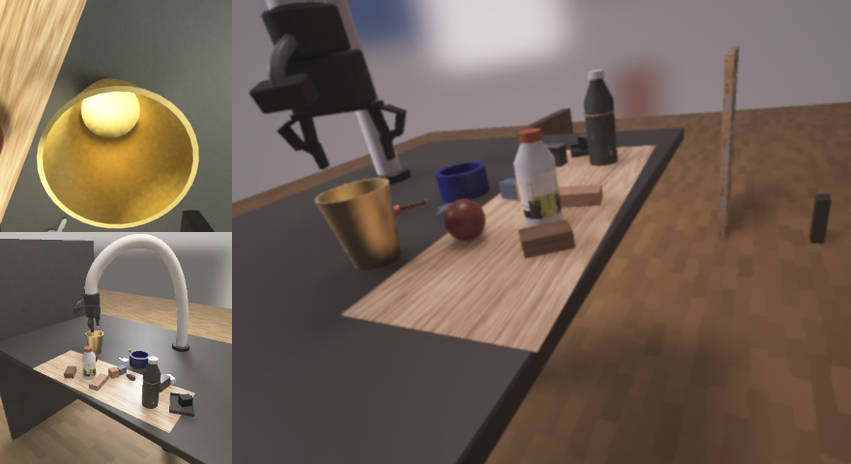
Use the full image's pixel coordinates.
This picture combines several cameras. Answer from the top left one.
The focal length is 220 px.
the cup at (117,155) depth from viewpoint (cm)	19.8
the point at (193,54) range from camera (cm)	20.6
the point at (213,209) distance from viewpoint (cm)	26.6
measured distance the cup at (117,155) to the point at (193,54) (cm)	11.3
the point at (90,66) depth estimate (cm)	20.3
